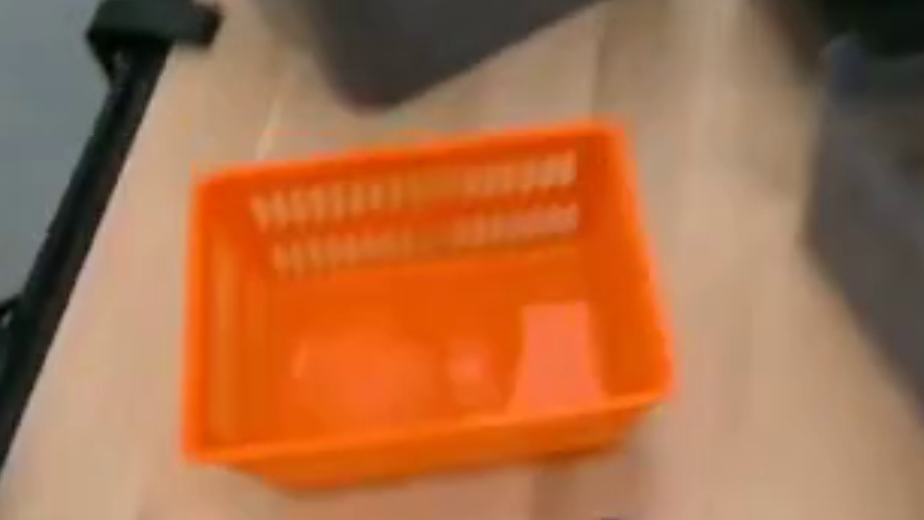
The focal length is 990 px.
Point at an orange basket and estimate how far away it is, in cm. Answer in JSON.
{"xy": [424, 312], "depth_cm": 37.9}
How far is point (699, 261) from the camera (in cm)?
38.5
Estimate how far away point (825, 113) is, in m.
0.338
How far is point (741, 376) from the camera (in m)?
0.361
